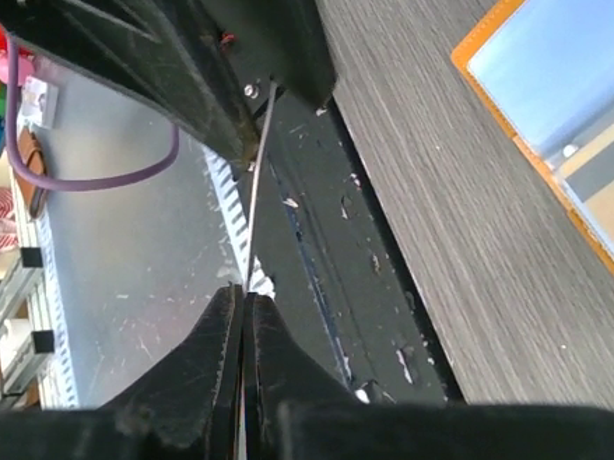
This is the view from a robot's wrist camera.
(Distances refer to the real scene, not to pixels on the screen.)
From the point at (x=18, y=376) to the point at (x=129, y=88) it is 70.8 cm.
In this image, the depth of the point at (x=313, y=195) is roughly 39.0 cm.
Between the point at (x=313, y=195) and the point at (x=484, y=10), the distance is 14.6 cm.
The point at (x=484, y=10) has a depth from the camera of 30.6 cm.
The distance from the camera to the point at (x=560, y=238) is 27.5 cm.
